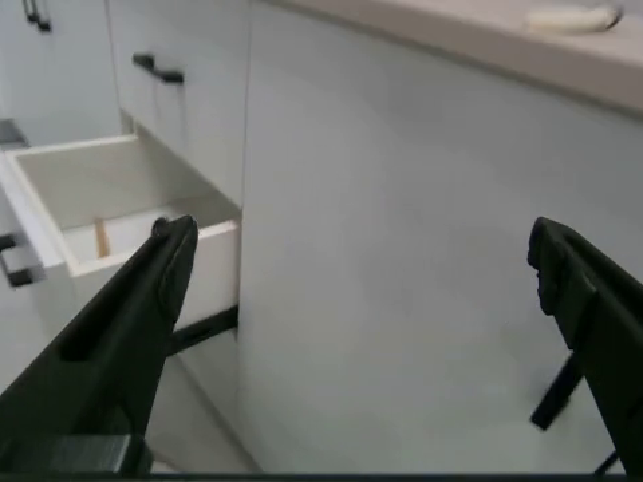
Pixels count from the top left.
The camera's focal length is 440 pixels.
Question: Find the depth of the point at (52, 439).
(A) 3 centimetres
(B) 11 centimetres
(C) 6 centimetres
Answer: (C) 6 centimetres

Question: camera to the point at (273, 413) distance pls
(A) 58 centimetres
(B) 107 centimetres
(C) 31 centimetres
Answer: (A) 58 centimetres

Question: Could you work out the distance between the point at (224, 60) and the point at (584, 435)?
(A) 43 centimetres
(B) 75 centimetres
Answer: (A) 43 centimetres

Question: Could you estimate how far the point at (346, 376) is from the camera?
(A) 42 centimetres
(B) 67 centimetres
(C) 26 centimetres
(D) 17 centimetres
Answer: (A) 42 centimetres

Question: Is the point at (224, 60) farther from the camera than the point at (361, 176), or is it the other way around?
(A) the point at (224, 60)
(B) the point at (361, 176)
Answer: (A) the point at (224, 60)

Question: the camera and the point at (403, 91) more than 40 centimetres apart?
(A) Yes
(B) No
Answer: (B) No

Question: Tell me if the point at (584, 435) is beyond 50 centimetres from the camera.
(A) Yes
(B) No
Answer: (B) No

